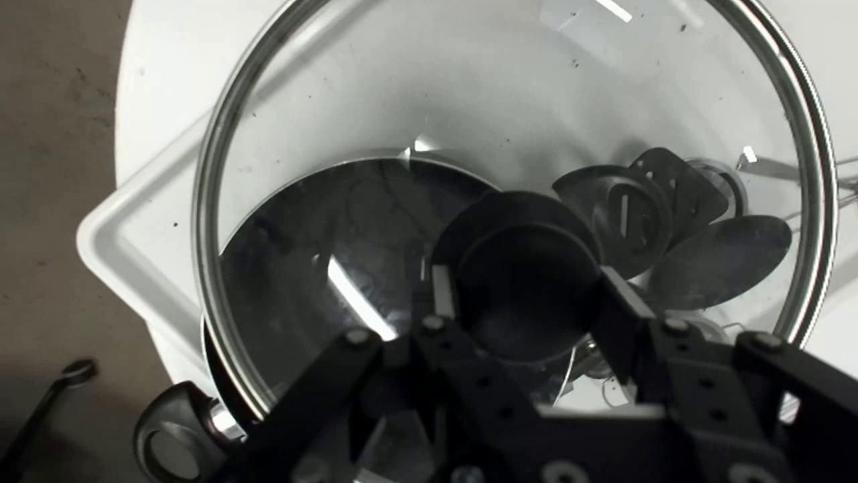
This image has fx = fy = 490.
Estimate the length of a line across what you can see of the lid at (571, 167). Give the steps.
Physical span: about 25.1 cm
Edge pixels: (195, 219), (827, 133)
Span in the image = sqrt((827 - 195)^2 + (219 - 133)^2) = 638 px
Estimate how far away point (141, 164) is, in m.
0.389
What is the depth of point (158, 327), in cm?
41.2
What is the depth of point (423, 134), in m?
0.395
